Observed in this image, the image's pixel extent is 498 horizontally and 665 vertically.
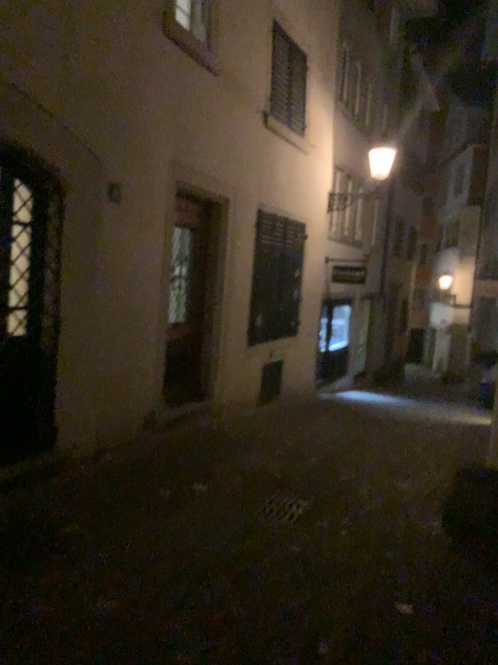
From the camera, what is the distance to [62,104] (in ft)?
13.9

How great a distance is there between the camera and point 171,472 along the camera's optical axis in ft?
16.0

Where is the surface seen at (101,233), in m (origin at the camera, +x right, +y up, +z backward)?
(-1.28, 0.79, -4.86)

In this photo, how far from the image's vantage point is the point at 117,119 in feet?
15.7

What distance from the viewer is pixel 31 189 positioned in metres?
4.32

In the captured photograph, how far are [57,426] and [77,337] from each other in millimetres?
760

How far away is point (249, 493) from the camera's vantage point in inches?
187

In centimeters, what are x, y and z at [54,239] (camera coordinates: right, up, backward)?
(-157, 70, -454)

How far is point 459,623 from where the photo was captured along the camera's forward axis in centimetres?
288

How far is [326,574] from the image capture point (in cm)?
336

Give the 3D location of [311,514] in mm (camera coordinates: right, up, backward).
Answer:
(494, -1475, -4371)

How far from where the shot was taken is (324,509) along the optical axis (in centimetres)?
450

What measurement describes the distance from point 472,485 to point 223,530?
1788 millimetres

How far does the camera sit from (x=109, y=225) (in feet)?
16.1

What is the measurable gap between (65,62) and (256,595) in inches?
152

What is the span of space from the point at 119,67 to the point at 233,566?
13.0ft
